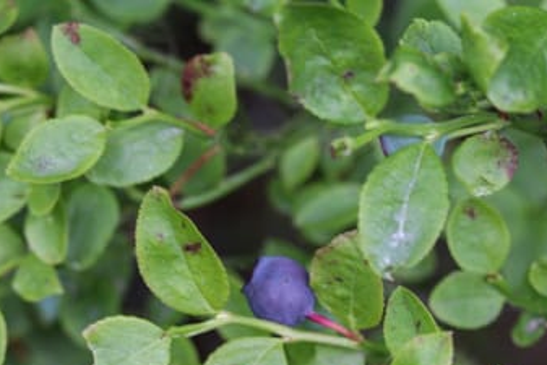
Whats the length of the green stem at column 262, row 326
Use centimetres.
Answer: around 2.0 cm
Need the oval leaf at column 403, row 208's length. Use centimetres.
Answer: around 1.3 cm
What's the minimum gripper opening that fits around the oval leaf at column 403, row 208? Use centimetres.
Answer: around 0.9 cm
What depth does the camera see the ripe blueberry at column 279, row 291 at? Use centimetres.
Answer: around 18.9 cm
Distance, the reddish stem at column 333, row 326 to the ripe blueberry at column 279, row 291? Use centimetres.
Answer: around 0.7 cm
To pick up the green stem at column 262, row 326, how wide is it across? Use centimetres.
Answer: around 0.1 cm
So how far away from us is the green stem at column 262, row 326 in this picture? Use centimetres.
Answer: around 18.6 cm
